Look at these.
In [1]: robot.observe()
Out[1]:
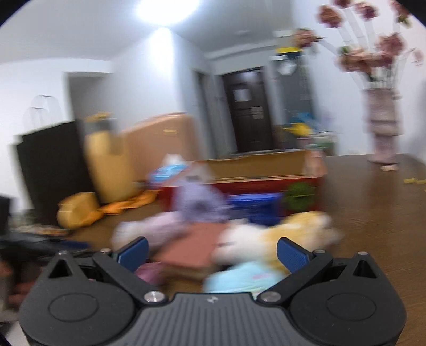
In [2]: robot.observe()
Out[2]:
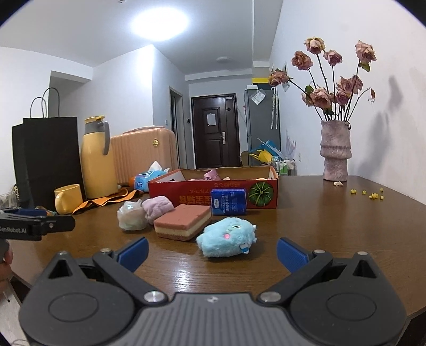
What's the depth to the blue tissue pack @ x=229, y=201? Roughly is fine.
It's roughly 0.4 m from the lens.
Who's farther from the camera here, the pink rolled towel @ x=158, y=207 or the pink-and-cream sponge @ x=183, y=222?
The pink rolled towel is farther.
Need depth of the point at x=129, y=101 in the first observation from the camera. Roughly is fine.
Depth: 2.9 m.
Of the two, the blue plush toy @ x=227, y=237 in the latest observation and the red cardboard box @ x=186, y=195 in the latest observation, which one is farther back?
The red cardboard box is the farther one.
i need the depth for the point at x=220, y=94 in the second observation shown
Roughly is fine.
Around 4.6 m.
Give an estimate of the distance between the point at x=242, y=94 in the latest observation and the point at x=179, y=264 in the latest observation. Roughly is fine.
Roughly 5.0 m.
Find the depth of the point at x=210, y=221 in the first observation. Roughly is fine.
Depth: 0.3 m.
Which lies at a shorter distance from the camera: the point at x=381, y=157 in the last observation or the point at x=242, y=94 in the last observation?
the point at x=381, y=157 in the last observation
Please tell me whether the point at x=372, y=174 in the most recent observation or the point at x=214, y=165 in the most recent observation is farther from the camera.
The point at x=214, y=165 in the most recent observation.
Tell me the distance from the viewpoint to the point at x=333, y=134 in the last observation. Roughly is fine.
It's 0.6 m away.
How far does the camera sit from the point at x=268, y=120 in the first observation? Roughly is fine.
The camera is 4.4 m from the point at x=268, y=120 in the first observation.
